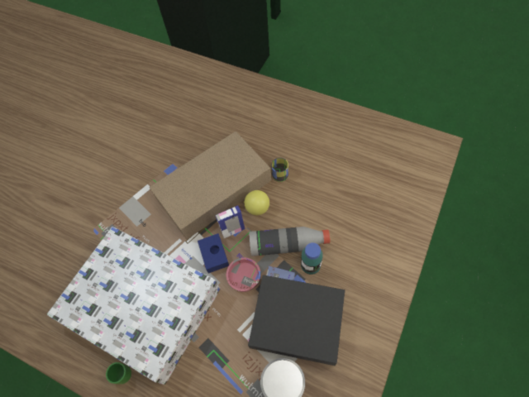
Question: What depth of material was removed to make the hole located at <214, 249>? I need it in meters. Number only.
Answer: 0.015

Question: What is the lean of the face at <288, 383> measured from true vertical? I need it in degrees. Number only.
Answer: 90

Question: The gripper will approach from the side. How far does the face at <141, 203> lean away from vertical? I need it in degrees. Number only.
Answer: 90

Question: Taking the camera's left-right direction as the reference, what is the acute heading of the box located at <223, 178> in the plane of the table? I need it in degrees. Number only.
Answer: 38

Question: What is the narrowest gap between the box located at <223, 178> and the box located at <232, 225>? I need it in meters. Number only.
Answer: 0.035

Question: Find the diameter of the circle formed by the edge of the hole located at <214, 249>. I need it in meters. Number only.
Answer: 0.021

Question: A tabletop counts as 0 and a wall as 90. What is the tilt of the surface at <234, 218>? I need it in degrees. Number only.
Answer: 89

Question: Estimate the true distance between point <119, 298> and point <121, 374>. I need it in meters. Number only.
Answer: 0.146

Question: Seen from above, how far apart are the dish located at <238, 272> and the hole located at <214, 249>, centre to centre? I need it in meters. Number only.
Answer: 0.081

